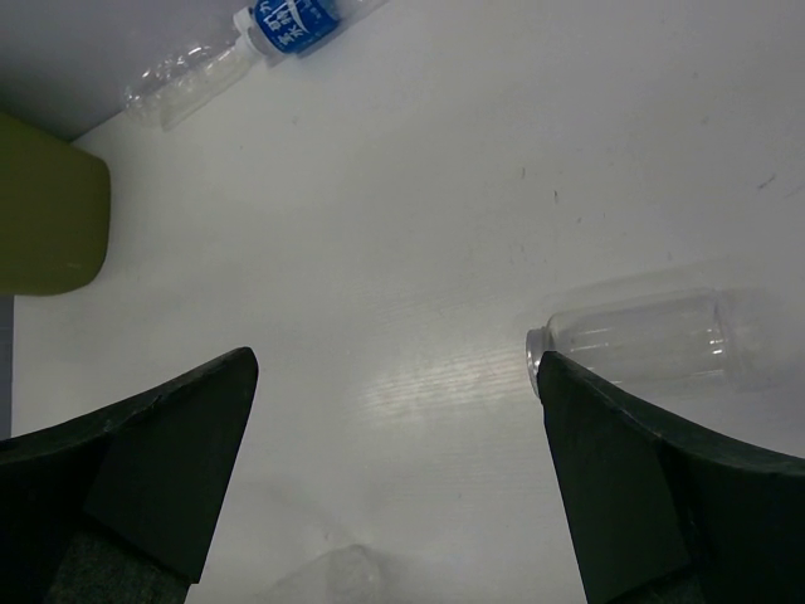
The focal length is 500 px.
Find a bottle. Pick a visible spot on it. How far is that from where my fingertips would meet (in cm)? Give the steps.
Where the fingertips would meet: pixel (394, 361), depth ≈ 14.9 cm
Bottle: pixel (697, 340), depth ≈ 35.4 cm
Ahead = object depth - fingertip depth = 35.4 - 14.9 = 20.5 cm
Right of the fingertips ≈ 21.1 cm
Down from the fingertips ≈ 1.1 cm
Straight-line distance = √(ahead² + right² + down²) = √(20.5² + 21.1² + 1.1²) = 29.4 cm
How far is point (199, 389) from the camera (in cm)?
11.4
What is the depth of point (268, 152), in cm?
56.4
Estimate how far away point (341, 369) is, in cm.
48.4
